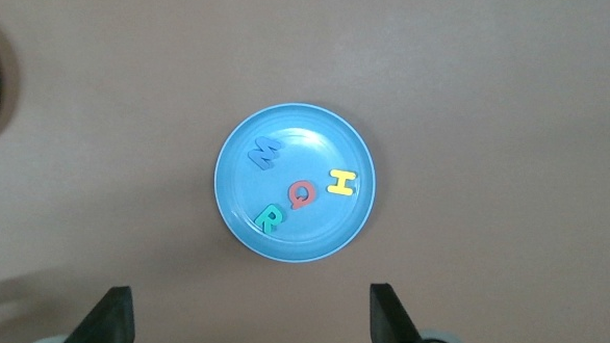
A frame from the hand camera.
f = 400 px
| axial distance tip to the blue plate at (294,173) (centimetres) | 34.9 |
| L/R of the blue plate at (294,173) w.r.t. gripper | right |
